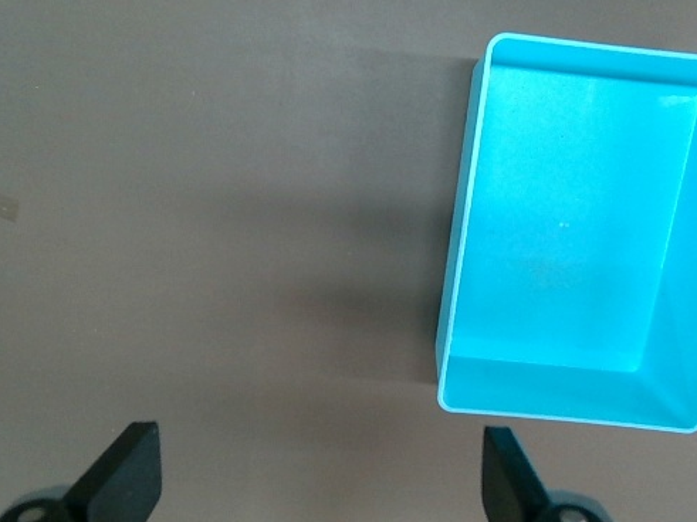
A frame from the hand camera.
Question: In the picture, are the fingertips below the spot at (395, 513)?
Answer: no

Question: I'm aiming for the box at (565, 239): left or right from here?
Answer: right

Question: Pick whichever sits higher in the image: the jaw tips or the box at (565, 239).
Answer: the box at (565, 239)

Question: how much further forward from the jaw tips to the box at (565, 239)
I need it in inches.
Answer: 15.4 in

